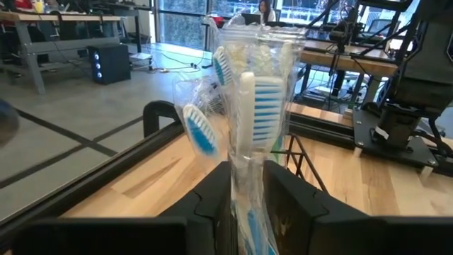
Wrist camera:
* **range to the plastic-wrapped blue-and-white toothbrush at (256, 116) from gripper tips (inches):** 1.1
